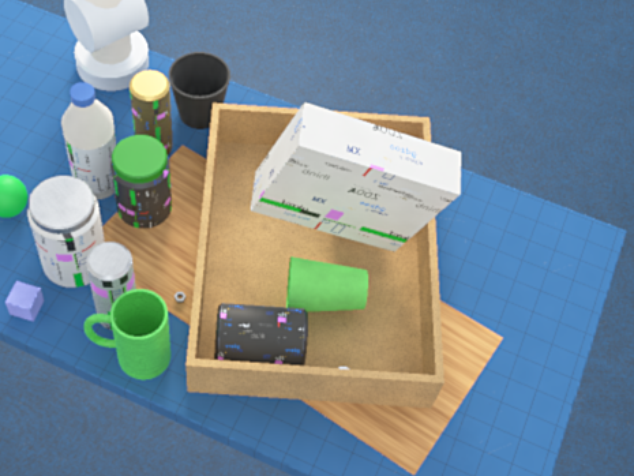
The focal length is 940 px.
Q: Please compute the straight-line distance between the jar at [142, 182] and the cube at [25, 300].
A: 20.9 centimeters
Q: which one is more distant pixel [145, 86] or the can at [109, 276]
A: pixel [145, 86]
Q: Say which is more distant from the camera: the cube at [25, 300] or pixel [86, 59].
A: pixel [86, 59]
